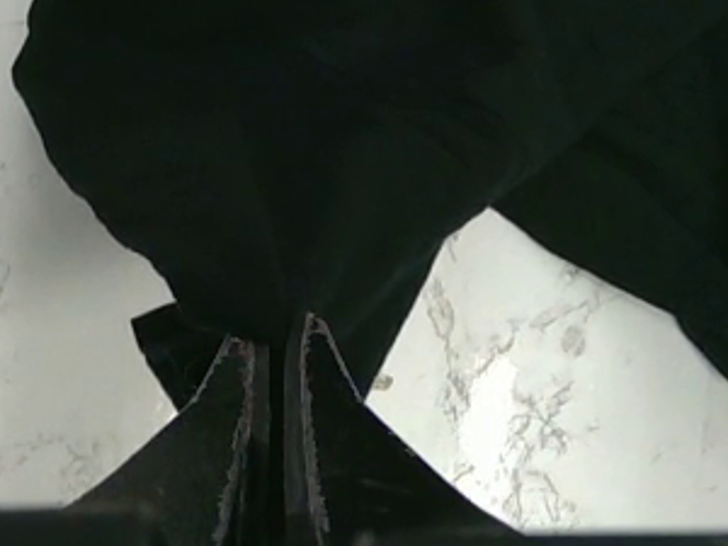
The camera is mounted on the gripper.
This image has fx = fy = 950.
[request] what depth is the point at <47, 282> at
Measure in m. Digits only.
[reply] 0.308
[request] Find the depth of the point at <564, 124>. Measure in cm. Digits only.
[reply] 35.7
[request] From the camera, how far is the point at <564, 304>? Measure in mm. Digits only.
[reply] 407
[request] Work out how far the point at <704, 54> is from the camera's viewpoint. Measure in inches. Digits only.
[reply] 16.6
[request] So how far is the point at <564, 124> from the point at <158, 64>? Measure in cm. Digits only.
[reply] 15.4
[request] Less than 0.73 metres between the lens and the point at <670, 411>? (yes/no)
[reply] Yes.
